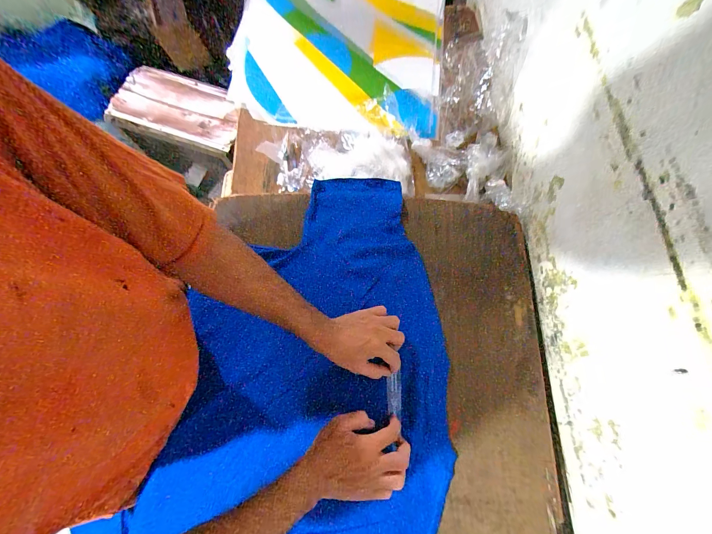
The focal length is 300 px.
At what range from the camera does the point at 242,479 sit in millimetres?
444

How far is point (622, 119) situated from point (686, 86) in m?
0.071

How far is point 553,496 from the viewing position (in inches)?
17.76

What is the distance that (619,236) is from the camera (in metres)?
0.391

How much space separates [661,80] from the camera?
33.0 centimetres

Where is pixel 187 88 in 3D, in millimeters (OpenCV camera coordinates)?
(-572, -608, 1026)

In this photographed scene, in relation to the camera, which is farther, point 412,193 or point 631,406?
point 412,193

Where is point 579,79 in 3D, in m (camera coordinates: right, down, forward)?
(0.344, -0.289, 0.464)

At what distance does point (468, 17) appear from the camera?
0.736 metres

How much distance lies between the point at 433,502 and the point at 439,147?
651 mm

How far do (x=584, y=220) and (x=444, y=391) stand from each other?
34.4cm

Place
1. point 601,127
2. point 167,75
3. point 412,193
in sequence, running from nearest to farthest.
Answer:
1. point 601,127
2. point 412,193
3. point 167,75

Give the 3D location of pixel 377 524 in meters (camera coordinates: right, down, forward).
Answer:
(0.032, 0.371, 0.436)

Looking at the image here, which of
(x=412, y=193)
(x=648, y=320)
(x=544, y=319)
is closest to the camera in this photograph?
(x=648, y=320)

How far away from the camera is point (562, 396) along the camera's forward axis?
498 millimetres

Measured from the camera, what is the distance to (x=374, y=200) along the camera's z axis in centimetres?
60.1

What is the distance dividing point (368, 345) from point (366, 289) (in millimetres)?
127

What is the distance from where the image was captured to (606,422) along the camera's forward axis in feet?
1.346

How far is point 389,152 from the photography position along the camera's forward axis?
0.660m

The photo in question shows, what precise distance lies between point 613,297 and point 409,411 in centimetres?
33.4

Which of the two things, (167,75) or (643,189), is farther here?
(167,75)

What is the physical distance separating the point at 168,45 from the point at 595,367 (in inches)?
71.01

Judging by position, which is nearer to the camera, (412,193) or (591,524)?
(591,524)
